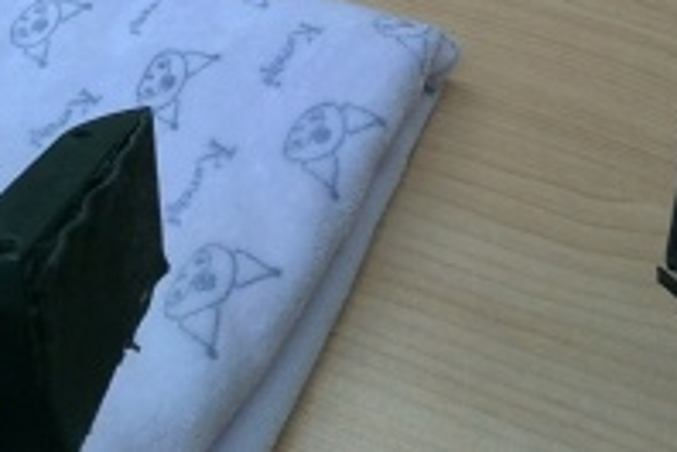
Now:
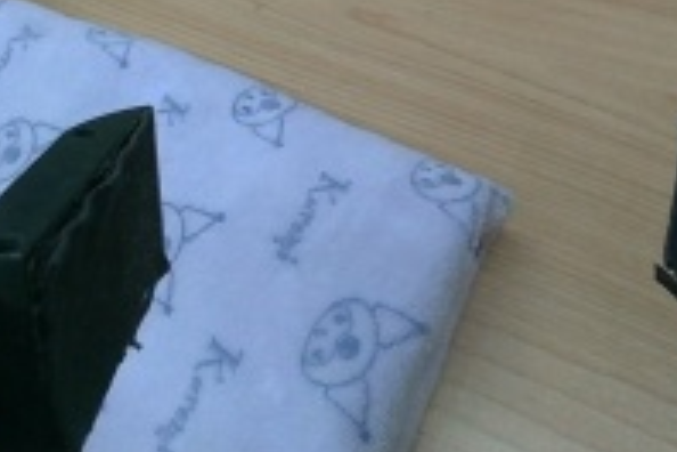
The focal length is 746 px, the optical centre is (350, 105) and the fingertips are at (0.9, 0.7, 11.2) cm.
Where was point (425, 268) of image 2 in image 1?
[384, 80]
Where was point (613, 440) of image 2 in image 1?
[542, 224]
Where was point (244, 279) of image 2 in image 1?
[237, 98]
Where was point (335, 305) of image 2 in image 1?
[311, 109]
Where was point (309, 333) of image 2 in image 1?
[290, 130]
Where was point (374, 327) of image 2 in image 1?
[342, 120]
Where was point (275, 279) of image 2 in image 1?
[262, 96]
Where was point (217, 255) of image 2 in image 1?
[214, 84]
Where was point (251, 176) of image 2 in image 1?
[244, 28]
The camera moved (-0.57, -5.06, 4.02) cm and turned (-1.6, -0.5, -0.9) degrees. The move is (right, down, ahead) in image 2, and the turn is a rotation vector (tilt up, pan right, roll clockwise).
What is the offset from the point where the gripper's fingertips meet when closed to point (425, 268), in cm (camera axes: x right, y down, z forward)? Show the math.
Same point in image 1: (384, 80)
Lens distortion: small
Corrected for the turn = (384, 80) rotated by (1.6, 0.5, 0.9) degrees = (391, 60)
Parallax in y = 60 - 268 = -208 px
Pixels from centre = 60 - 105 = -45 px
Depth = (focal length * move down - pixels from centre * move ahead) / parallax = (746 * (-5.06) - (-45) * 4.02) / (-208) = (-3774.76 - (-180.9)) / (-208) = -3593.86 / (-208) = 17.3 cm
Right of the camera = (x - centre x) * depth / focal length = (425 - 350) * 17.3 / 746 = 1.7 cm
Down from the camera = (y - centre y) * depth / focal length = (268 - 105) * 17.3 / 746 = 3.8 cm
Offset = (right, down, depth) - fingertips = (1.7, 3.8, 17.3) - (0.9, 0.7, 11.2) = (0.8, 3.1, 6.1) cm
Between the fingers? no
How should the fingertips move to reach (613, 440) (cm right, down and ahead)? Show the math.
Same point in image 1: (542, 224)
Lens distortion: small
Corrected for the turn = (542, 224) rotated by (1.6, 0.5, 0.9) degrees = (546, 206)
Parallax in y = 206 - 440 = -234 px
Pixels from centre = 206 - 105 = 101 px
Depth = (focal length * move down - pixels from centre * move ahead) / parallax = (746 * (-5.06) - 101 * 4.02) / (-234) = (-3774.76 - 406.02) / (-234) = -4180.78 / (-234) = 17.9 cm
Right of the camera = (x - centre x) * depth / focal length = (613 - 350) * 17.9 / 746 = 6.3 cm
Down from the camera = (y - centre y) * depth / focal length = (440 - 105) * 17.9 / 746 = 8.0 cm
Offset = (right, down, depth) - fingertips = (6.3, 8.0, 17.9) - (0.9, 0.7, 11.2) = (5.4, 7.3, 6.7) cm
Between the fingers? no
